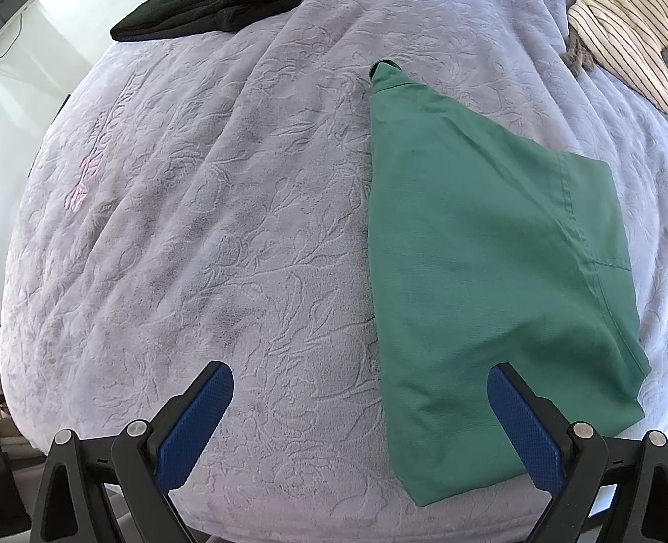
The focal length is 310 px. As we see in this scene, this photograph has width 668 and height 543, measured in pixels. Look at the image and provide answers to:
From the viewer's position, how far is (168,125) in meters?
0.33

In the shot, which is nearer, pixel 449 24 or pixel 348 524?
pixel 348 524

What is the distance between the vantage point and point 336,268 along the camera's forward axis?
260 mm

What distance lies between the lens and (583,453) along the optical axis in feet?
0.15

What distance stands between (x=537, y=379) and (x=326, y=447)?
17.8cm

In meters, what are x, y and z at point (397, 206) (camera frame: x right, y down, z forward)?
(0.049, -0.050, 0.230)

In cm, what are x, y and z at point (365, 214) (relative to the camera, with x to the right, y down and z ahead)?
(2.8, -5.2, 27.2)

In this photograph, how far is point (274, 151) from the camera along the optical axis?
0.977ft

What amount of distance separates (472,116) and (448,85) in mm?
96

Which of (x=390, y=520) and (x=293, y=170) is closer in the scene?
(x=390, y=520)

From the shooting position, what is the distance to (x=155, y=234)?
287 millimetres

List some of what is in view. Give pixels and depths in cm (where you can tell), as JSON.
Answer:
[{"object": "striped garment", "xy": [651, 43]}, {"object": "lilac bedspread", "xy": [197, 235], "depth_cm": 28.0}, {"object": "green garment", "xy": [485, 273], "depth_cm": 21.1}]

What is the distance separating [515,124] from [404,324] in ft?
0.92

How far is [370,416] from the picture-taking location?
8.77 inches

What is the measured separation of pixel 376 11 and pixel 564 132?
329 millimetres

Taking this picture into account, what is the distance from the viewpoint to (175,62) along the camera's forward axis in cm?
37.5

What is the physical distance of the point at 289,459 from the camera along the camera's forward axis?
216mm
